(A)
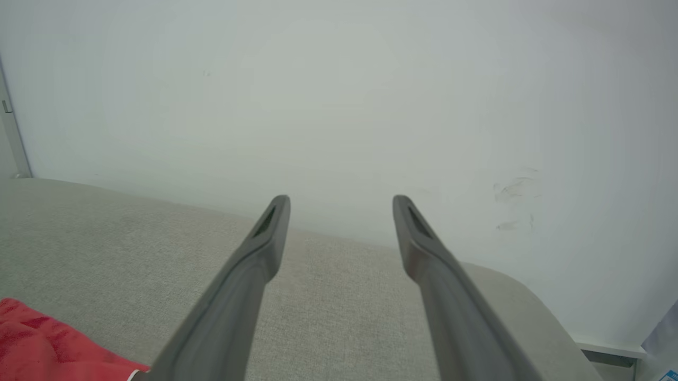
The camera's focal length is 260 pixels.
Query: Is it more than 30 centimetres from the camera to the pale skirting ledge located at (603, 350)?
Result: yes
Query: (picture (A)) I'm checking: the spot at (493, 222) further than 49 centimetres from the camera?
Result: yes
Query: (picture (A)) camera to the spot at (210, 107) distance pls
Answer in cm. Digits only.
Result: 62.0
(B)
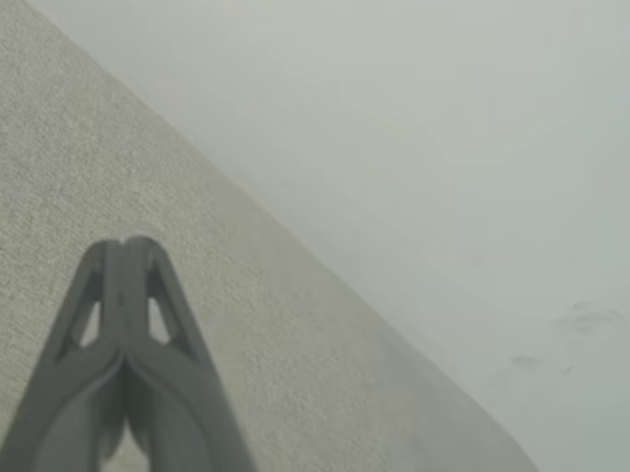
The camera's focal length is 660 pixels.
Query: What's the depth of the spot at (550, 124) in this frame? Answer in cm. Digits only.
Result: 71.5
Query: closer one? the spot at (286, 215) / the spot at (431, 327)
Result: spot at (286, 215)
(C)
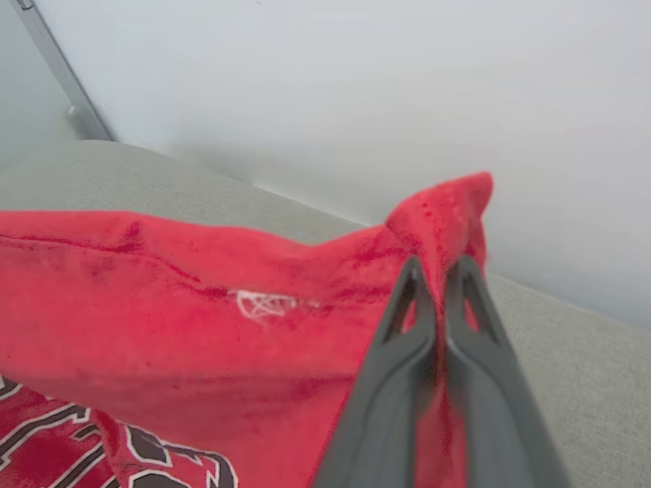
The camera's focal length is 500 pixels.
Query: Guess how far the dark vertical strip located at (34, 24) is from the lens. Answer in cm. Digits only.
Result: 95.7
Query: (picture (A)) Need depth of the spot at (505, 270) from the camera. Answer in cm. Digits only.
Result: 64.9
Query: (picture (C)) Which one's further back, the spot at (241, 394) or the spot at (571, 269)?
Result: spot at (571, 269)
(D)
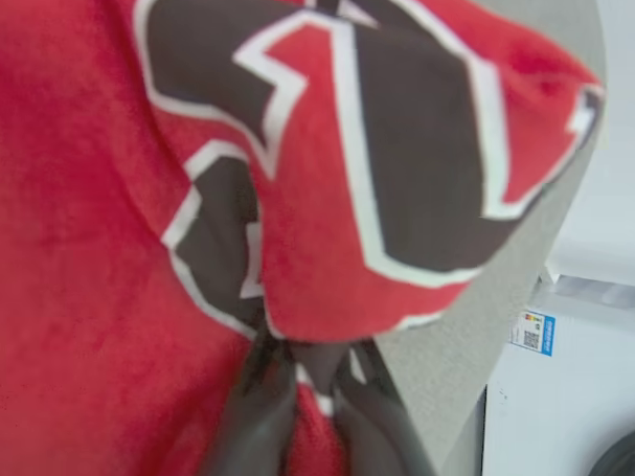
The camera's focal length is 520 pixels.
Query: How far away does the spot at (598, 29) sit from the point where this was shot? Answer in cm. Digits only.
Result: 38.8
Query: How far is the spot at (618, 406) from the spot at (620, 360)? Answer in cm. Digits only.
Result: 8.2
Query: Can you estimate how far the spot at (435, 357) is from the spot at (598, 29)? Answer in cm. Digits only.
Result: 28.6
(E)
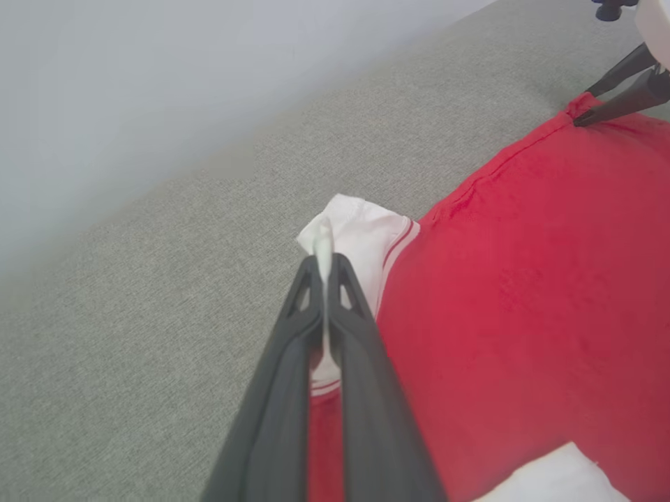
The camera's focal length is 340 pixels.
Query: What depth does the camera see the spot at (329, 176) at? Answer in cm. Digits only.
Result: 30.1
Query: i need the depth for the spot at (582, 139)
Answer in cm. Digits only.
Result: 29.5
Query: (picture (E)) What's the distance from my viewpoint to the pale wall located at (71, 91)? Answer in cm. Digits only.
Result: 36.1
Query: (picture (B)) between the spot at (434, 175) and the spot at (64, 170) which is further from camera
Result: spot at (434, 175)
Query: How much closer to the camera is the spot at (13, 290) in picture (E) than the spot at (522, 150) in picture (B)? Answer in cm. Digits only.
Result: 44.3
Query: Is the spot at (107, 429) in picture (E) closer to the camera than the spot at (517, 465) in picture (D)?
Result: yes
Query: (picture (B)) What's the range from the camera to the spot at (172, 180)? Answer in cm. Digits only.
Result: 38.0
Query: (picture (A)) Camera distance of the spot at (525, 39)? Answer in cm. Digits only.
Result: 49.2
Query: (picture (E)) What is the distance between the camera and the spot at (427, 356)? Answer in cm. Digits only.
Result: 21.2
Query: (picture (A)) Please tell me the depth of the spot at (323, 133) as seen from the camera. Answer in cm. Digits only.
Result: 60.2
